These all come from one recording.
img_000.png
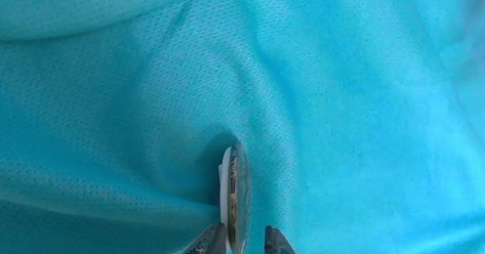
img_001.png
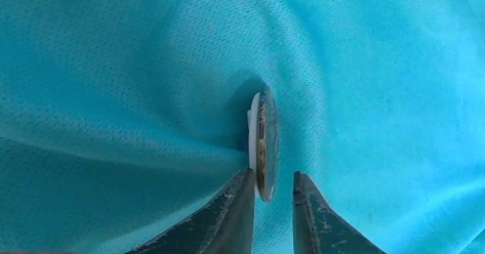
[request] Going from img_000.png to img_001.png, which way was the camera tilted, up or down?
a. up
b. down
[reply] b
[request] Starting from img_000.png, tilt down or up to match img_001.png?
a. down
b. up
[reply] a
